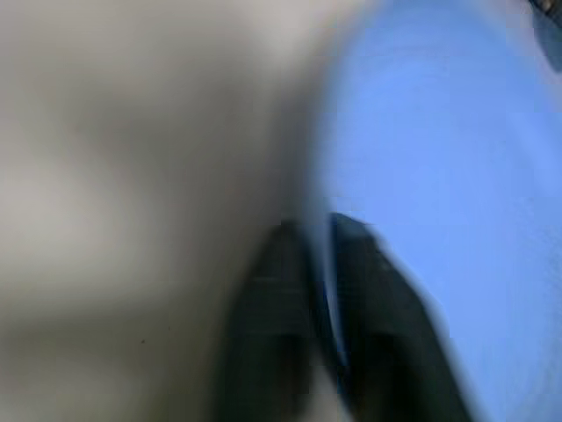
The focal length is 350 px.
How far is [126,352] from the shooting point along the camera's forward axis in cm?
7.7

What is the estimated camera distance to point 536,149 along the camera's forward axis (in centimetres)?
19.0

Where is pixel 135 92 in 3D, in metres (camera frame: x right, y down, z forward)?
(-0.039, -0.032, 0.095)

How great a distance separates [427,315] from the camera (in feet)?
0.211

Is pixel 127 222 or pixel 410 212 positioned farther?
pixel 410 212

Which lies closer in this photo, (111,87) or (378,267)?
(378,267)

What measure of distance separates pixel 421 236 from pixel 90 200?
11.1 cm

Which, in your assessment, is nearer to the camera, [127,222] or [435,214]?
[127,222]

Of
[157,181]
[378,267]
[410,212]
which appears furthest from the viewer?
[410,212]

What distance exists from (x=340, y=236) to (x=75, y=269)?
0.059 meters

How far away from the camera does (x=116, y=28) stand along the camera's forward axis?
97 millimetres

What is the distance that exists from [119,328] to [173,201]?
33 millimetres

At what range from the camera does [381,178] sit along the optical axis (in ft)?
0.401

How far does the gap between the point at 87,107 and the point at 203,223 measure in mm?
41

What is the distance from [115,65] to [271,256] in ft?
0.227

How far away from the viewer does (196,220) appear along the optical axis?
9.4cm

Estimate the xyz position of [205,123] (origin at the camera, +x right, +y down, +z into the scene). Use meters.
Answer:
(-0.021, -0.026, 0.104)

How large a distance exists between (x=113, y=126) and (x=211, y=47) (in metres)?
0.045

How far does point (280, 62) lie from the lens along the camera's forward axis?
0.127 m

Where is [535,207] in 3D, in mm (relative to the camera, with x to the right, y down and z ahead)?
(137, -1, 182)

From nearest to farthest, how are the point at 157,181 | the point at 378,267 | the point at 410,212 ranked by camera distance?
1. the point at 378,267
2. the point at 157,181
3. the point at 410,212

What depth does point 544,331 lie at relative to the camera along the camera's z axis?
0.528 feet

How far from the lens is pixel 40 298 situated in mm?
72
